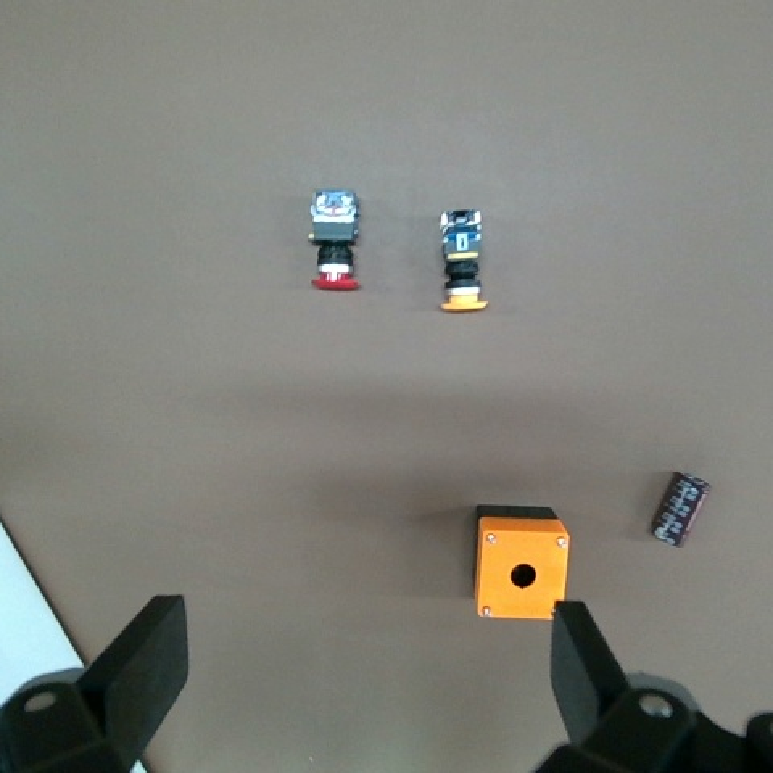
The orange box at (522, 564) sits 38 centimeters from the gripper's fingertips.
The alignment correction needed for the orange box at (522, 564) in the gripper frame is 10 centimeters right and 13 centimeters down.
